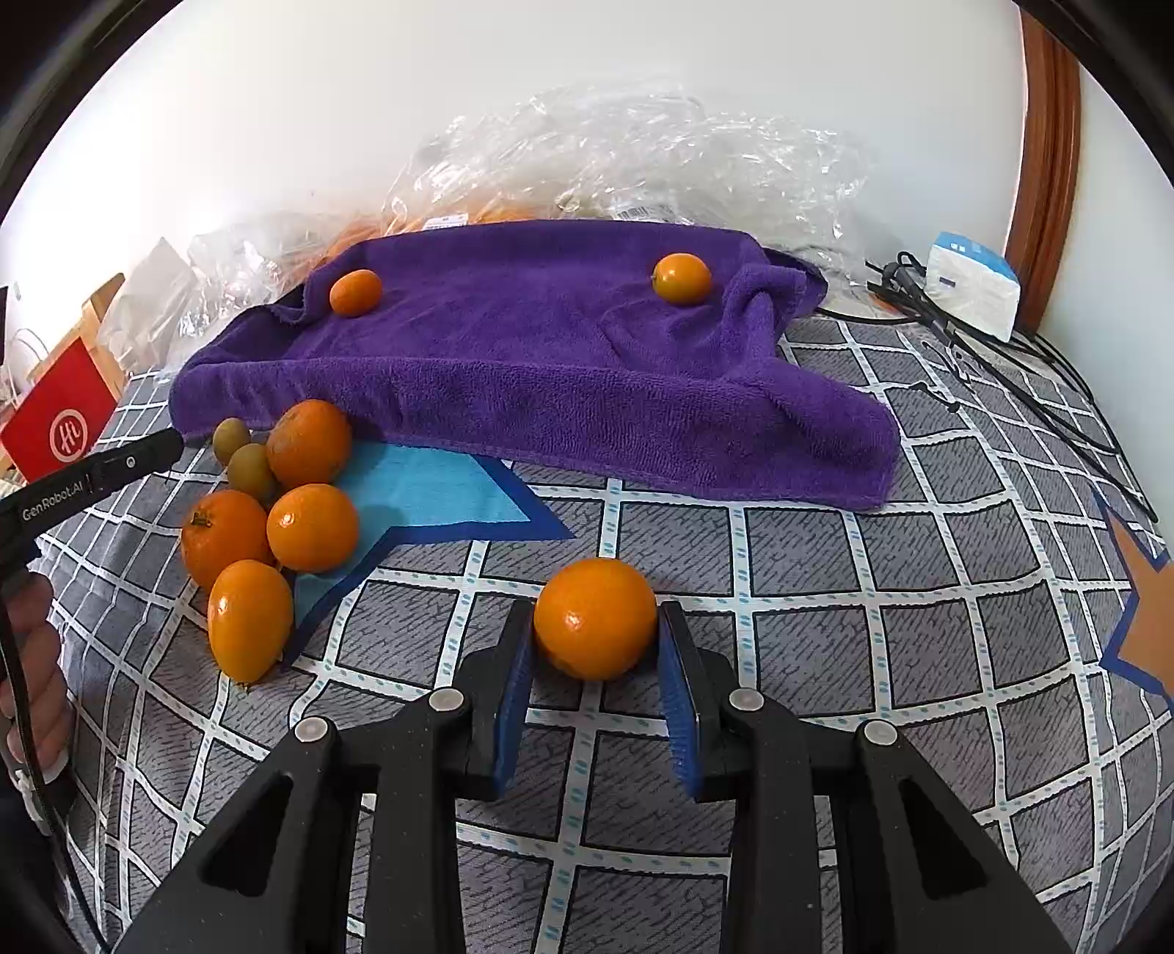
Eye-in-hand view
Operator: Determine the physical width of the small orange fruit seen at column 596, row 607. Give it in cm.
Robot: 3 cm
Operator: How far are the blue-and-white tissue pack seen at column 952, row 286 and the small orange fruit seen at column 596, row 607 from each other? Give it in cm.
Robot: 39 cm
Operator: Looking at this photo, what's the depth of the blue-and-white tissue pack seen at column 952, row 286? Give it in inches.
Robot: 10 in
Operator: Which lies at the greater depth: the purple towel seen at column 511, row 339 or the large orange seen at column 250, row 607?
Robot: the purple towel
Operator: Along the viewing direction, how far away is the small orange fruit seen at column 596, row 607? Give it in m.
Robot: 0.10 m
